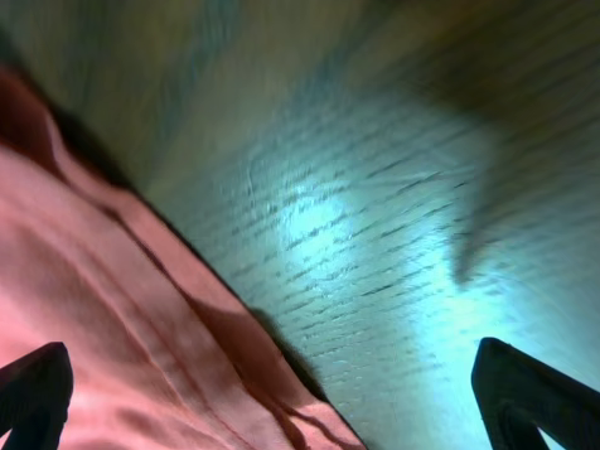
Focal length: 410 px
Operator: Estimate how far from the lens the surface at (178, 119) is. [inches]
Robot: 3.6
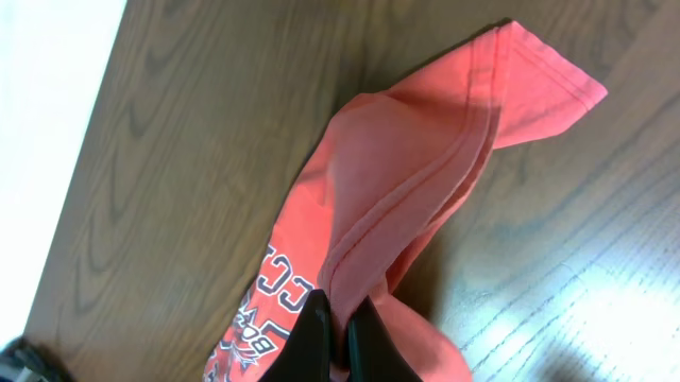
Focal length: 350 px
Operator: Estimate how far from the lens the surface at (303, 228) is. [inches]
Robot: 15.5
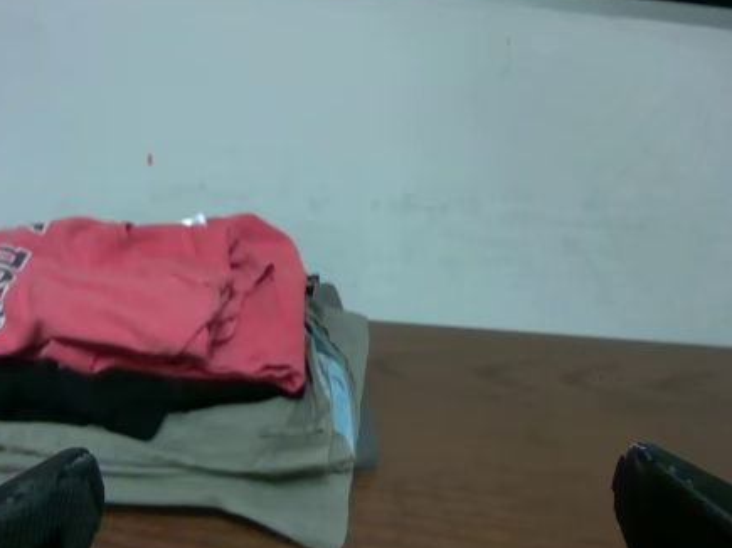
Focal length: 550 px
Operator: Estimate how far from the lens the surface at (106, 252) is. [inches]
Robot: 15.9
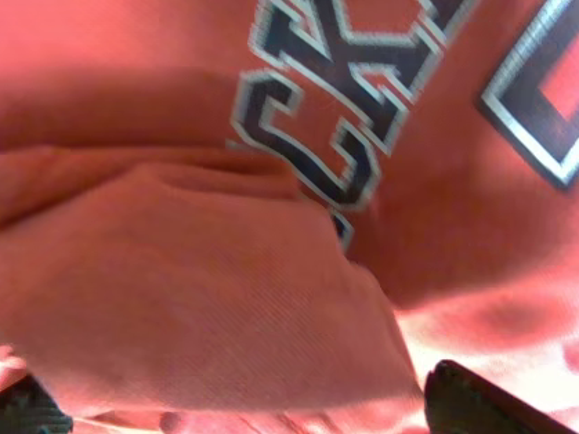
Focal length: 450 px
Operator: Estimate how far from the lens the surface at (107, 308) is. [inches]
Robot: 3.0
